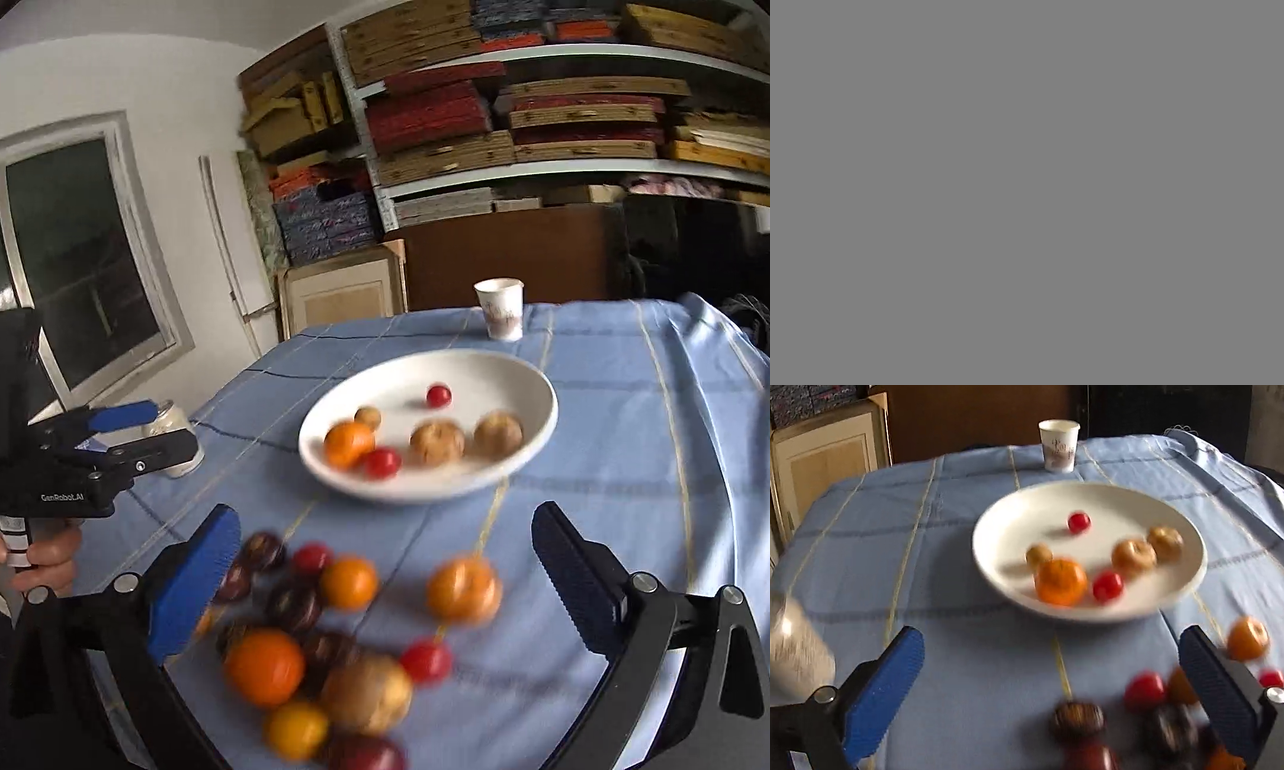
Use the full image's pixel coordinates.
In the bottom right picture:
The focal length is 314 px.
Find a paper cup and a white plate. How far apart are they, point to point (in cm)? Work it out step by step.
Paper cup: pixel (1059, 445), depth ~ 52.4 cm
White plate: pixel (1025, 523), depth ~ 39.8 cm
Offset in the image plane ~ 15.3 cm
Depth offset = 52.4 - 39.8 = 12.6 cm
Distance = sqrt(offset in the image plane**2 + depth offset**2) = sqrt(15.3**2 + 12.6**2) = 19.8 cm
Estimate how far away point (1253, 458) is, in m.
1.495
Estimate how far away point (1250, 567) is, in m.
0.341
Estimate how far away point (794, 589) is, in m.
0.293
